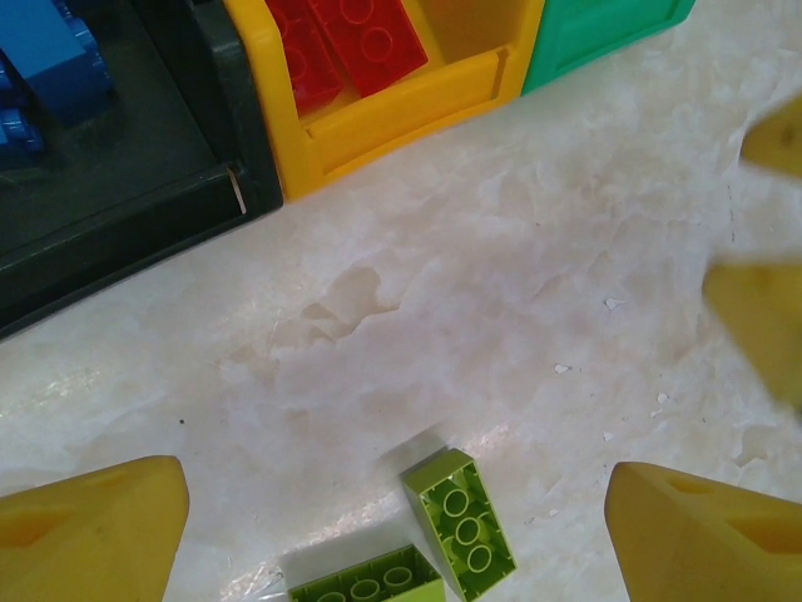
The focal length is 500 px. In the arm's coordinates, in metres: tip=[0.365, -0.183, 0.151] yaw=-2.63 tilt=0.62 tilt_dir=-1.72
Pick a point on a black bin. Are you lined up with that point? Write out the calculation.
Black bin: pixel (138, 212)
Where the gripper would land, going straight down: (275, 388)
Offset right in the picture ≈ -0.051 m
Offset up in the picture ≈ 0.066 m
Picture right, in the arm's axes = (cos(yaw), sin(yaw)) = (cos(-2.63), sin(-2.63)) = (-0.872, -0.490)
Picture up, in the arm's axes = (-sin(yaw), cos(yaw)) = (0.490, -0.872)
Move = offset right × picture right + offset up × picture up = -0.051 × (-0.872, -0.490) + 0.066 × (0.490, -0.872) = (0.077, -0.033) m
Target = tip + move = (0.365, -0.183) + (0.077, -0.033) = (0.442, -0.216) m
Distance to move = √(0.077² + (-0.033)²) = 0.084 m
Lined up (within 0.02 m)? 0.084 ≥ 0.02, so no
